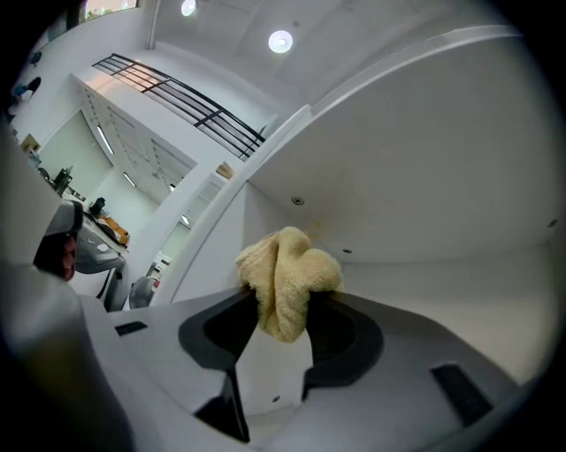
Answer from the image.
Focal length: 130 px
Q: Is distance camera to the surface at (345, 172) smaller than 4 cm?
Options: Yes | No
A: No
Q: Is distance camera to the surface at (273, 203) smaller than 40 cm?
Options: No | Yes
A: Yes
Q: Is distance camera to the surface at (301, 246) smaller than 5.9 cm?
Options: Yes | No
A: No
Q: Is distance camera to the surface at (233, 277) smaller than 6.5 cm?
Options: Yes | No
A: No
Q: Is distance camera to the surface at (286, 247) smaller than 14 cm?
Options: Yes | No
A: Yes
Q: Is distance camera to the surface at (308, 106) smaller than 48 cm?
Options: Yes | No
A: Yes
